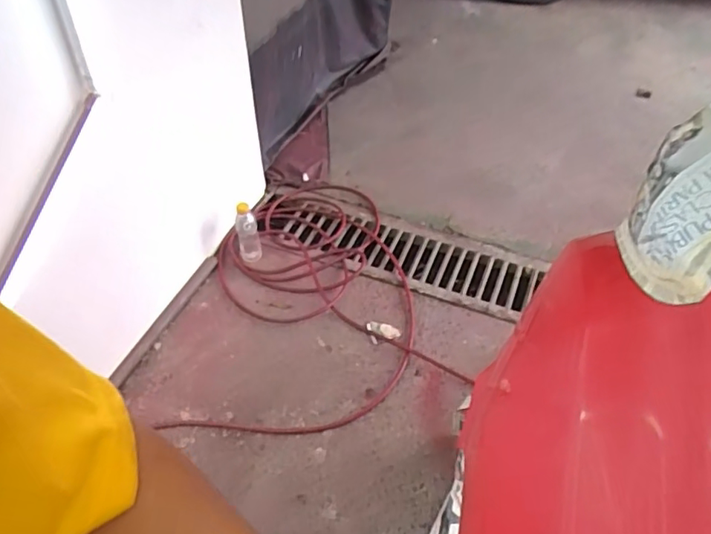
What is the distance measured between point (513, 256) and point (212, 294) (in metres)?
0.988

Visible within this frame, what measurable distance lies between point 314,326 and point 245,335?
0.204m

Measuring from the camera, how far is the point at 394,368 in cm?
154.4

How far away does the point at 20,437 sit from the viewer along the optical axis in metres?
0.242

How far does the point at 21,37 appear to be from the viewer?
1.169 m

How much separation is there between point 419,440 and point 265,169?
46.52 inches

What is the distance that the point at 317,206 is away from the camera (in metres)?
2.017

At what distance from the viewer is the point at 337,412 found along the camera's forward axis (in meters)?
1.434

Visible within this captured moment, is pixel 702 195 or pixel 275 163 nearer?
pixel 702 195

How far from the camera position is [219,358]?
5.213ft

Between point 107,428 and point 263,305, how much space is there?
1399 mm

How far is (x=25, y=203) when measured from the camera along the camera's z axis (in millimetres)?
1408

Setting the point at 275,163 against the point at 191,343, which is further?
the point at 275,163

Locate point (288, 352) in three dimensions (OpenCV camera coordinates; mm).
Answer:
(-191, 245, 1580)

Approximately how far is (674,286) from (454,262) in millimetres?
1441

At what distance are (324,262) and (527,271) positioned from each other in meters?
0.673

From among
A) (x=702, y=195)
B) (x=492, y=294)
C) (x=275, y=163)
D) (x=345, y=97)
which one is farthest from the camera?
(x=345, y=97)

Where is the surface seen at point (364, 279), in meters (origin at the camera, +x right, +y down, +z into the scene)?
(0.028, 0.039, 1.760)

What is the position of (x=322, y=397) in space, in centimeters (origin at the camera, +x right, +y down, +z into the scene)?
(-8.7, 34.6, 146.9)

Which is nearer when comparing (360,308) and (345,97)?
(360,308)

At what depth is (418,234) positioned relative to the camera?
190.9 cm

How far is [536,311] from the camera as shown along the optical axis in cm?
86.6

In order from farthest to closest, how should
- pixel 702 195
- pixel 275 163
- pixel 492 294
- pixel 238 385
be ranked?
1. pixel 275 163
2. pixel 492 294
3. pixel 238 385
4. pixel 702 195
